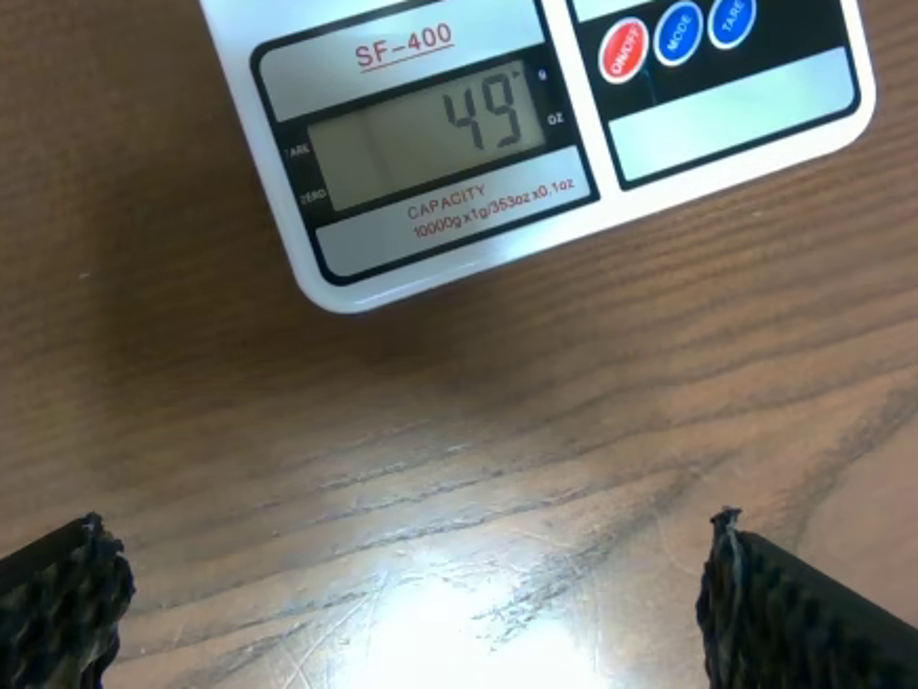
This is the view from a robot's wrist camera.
claw tip to the scale at (502, 97) distance	106 millimetres
the display at (464, 123) distance (gripper tips)	99 millimetres
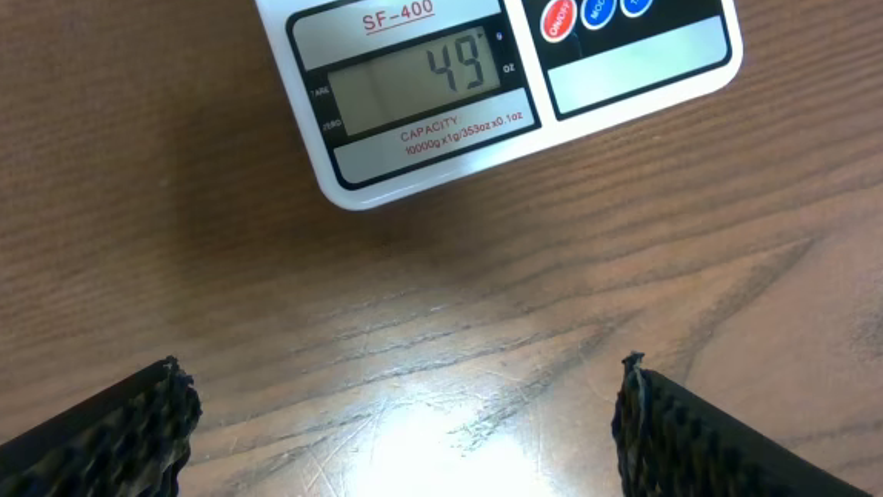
claw tip to the display at (442, 71) distance	100 millimetres
the scale at (465, 53) distance (gripper tips)	106 millimetres
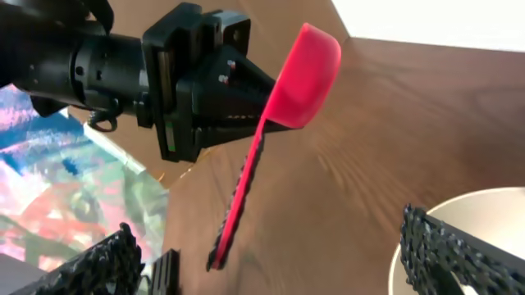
claw tip to the red scoop at (308, 73) distance	95 millimetres
